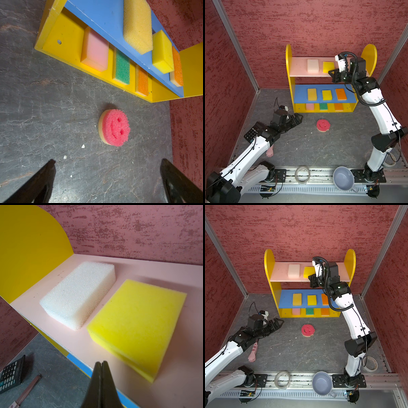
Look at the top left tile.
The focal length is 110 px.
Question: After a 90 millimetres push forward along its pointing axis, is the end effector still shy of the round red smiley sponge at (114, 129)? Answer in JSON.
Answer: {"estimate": true}

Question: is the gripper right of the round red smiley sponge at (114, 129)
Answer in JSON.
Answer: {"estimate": false}

